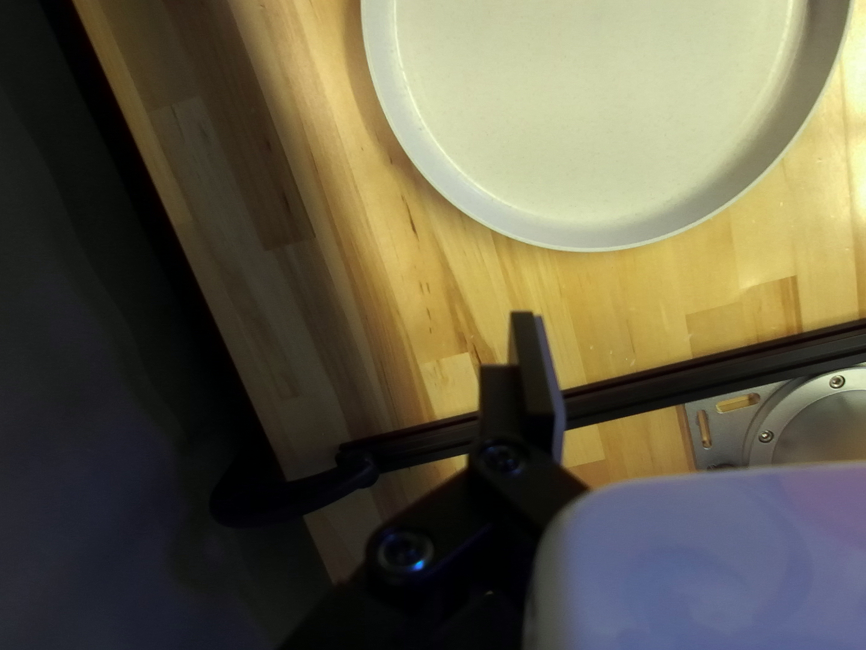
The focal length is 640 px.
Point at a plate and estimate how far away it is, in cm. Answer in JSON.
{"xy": [593, 116], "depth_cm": 36.1}
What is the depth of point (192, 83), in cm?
36.5
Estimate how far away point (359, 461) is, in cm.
43.6
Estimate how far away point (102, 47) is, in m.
0.359
